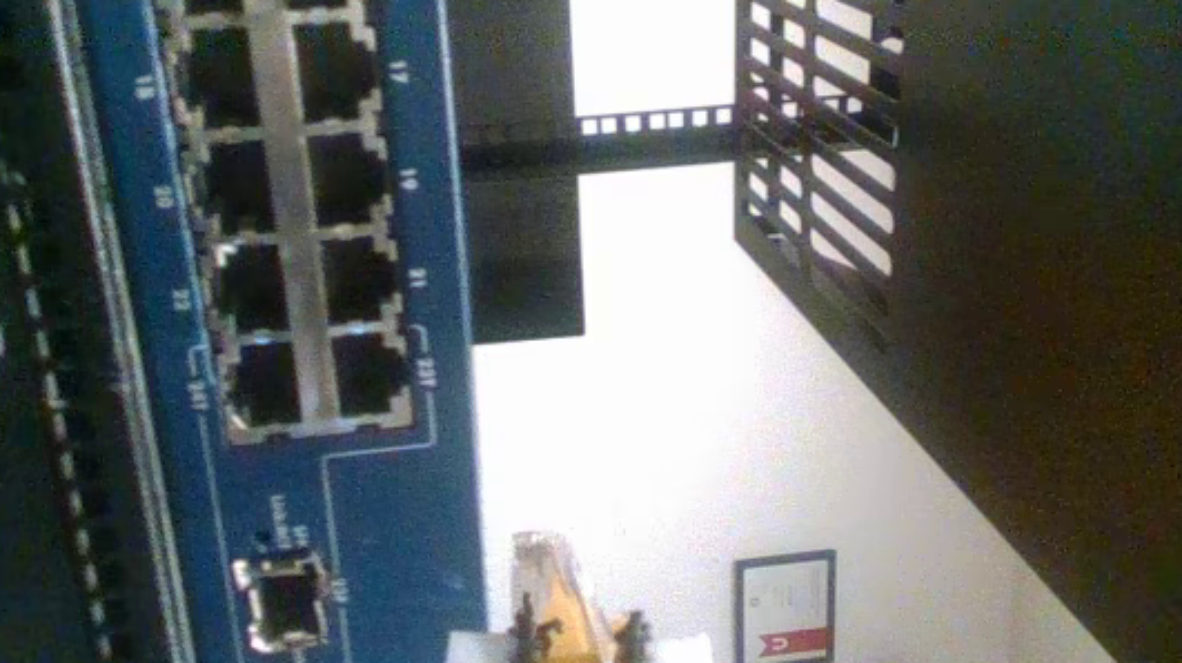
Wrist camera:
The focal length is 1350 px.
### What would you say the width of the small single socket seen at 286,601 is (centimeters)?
1.2cm

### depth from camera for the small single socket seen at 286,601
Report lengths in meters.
0.200m

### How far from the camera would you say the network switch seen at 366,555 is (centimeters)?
20.0cm

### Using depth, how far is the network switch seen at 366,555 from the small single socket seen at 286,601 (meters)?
0.014m

